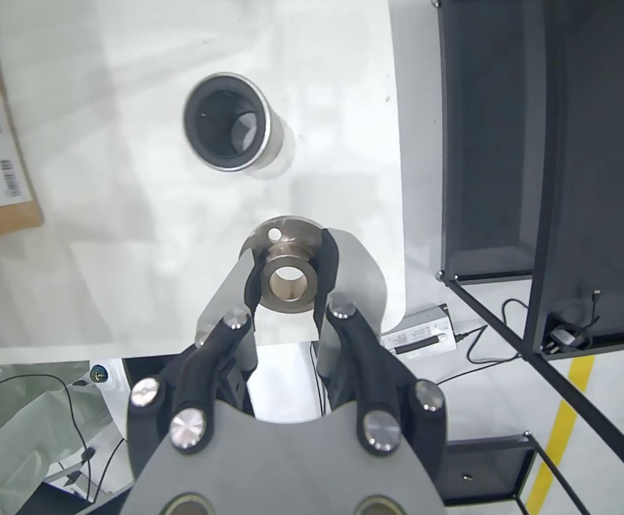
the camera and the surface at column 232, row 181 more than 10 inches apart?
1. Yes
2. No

2. No

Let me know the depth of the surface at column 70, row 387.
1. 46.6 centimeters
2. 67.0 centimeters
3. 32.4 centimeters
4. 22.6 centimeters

2. 67.0 centimeters

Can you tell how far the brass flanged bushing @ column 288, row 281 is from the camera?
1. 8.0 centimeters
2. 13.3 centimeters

2. 13.3 centimeters

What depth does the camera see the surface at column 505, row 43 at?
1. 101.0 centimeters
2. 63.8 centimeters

2. 63.8 centimeters

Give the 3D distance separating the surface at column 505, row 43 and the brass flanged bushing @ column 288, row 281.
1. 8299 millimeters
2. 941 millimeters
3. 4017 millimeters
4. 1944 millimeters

2. 941 millimeters

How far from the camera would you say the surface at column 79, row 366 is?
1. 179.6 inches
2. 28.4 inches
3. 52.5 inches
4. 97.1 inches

2. 28.4 inches

